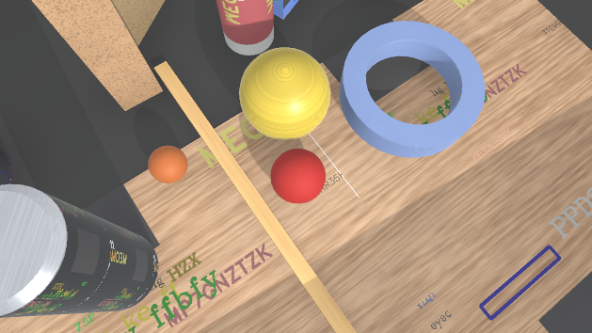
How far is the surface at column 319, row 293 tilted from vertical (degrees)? 90°
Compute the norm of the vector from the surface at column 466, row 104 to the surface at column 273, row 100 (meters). 0.152 m
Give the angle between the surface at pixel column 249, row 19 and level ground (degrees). 90°
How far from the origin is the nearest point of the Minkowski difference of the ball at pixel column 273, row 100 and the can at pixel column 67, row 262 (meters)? 0.108 m
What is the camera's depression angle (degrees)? 72°
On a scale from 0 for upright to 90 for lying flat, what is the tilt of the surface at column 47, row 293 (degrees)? 0°
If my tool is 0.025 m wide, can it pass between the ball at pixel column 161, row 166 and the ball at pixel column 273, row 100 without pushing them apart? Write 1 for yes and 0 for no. 1
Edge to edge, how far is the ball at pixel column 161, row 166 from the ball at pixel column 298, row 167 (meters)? 0.062 m
